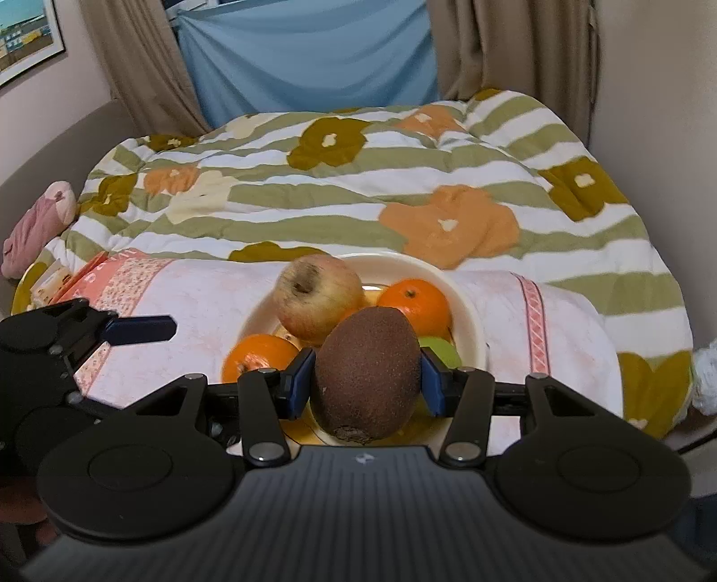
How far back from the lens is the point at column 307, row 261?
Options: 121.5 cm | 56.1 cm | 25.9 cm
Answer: 25.9 cm
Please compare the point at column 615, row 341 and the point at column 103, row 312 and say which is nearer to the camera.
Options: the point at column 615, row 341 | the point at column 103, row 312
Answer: the point at column 103, row 312
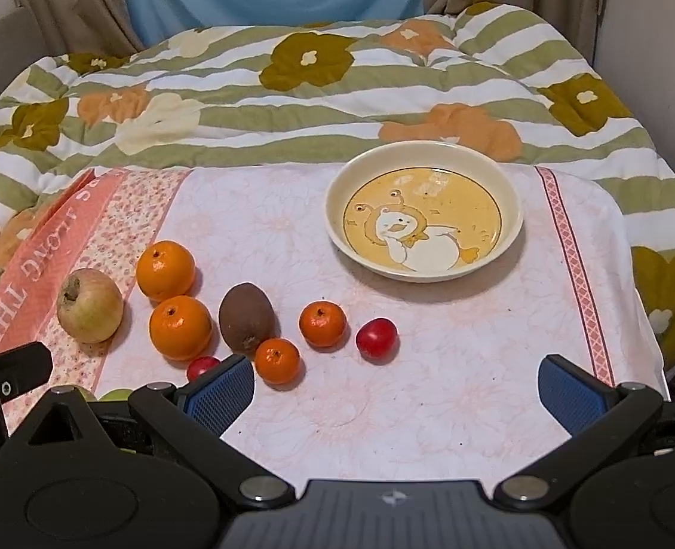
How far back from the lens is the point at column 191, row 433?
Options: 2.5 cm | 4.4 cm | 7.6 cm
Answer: 7.6 cm
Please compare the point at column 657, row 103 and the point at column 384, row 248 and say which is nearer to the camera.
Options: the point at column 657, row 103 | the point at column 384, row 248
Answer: the point at column 384, row 248
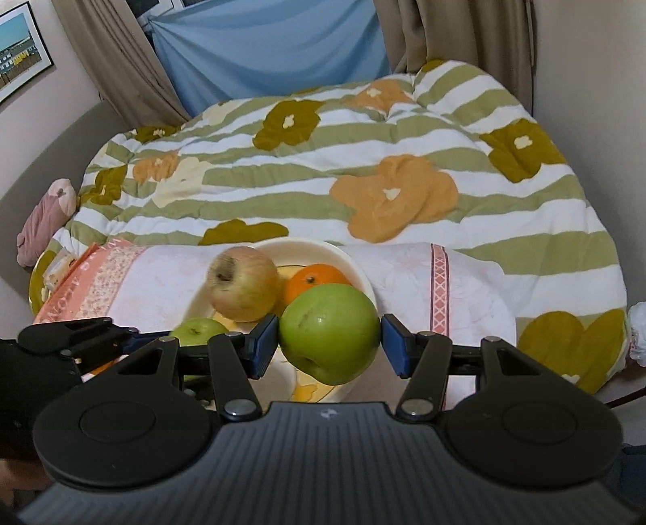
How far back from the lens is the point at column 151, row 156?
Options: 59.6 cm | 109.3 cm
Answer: 109.3 cm
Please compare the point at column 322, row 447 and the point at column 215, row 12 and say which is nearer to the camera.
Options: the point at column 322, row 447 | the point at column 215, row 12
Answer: the point at column 322, row 447
